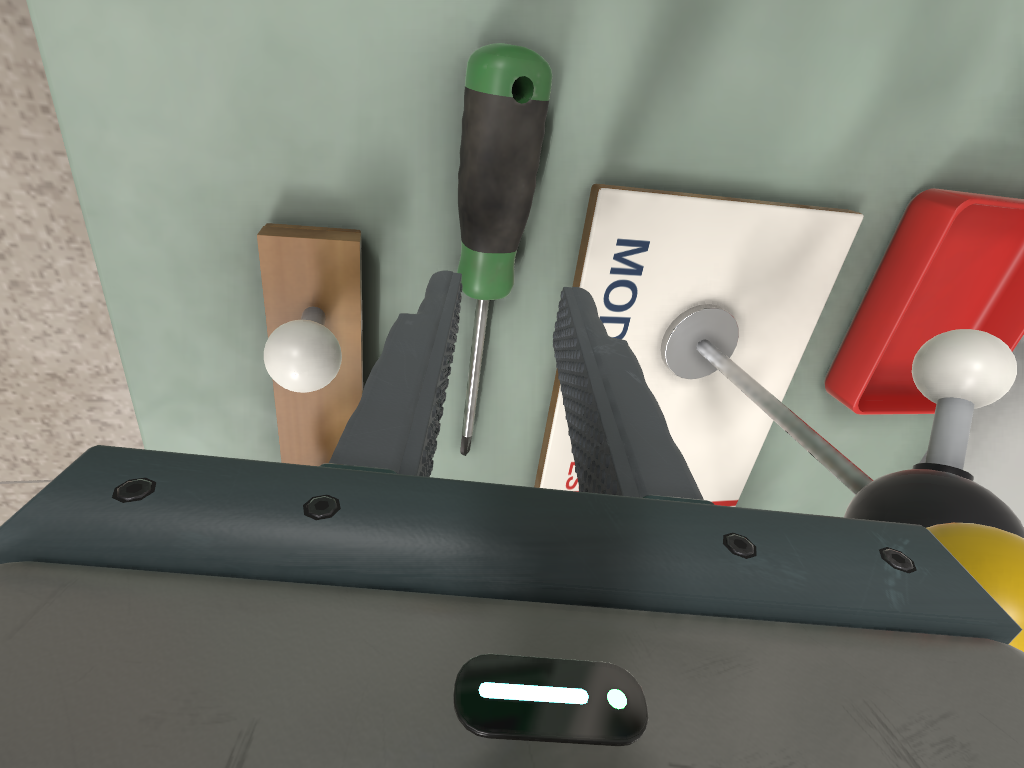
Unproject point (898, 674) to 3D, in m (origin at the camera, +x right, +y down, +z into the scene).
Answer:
(0.044, 0.033, 0.060)

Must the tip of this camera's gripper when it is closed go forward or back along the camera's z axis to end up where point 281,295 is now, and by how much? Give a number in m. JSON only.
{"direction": "forward", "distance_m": 0.023}

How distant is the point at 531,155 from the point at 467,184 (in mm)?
28

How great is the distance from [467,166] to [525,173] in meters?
0.024

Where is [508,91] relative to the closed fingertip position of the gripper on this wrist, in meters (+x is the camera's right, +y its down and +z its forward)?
(0.000, -0.079, -0.010)

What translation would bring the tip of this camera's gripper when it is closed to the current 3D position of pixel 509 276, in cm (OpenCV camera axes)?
(0.0, -2.0, 3.8)

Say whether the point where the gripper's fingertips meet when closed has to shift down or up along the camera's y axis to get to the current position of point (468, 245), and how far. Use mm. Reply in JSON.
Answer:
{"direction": "up", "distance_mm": 32}

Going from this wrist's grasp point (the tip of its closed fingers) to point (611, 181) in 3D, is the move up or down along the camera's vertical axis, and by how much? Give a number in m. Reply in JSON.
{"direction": "up", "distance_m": 0.067}

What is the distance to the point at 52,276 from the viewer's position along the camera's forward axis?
0.941 metres

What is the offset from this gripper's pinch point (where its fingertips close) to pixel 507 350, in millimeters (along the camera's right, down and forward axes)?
(-1, 11, 82)

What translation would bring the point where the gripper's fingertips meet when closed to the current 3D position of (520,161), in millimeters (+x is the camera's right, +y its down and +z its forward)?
(5, -60, 6)

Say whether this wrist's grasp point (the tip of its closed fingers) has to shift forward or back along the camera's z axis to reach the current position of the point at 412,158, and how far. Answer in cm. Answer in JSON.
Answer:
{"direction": "forward", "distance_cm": 2.4}

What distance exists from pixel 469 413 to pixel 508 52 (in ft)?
0.558

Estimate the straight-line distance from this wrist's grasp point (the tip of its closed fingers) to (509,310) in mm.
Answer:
71

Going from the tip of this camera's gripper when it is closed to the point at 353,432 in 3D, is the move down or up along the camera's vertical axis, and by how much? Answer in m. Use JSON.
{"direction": "down", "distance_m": 0.039}

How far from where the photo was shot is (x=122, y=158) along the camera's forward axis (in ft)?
0.686

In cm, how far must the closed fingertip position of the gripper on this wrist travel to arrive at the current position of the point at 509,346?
8.2

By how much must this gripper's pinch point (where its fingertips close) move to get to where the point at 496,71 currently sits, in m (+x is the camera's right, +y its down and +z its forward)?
(-0.004, -0.084, -0.013)

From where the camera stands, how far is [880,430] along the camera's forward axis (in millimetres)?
386

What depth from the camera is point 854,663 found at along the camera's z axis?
0.199ft
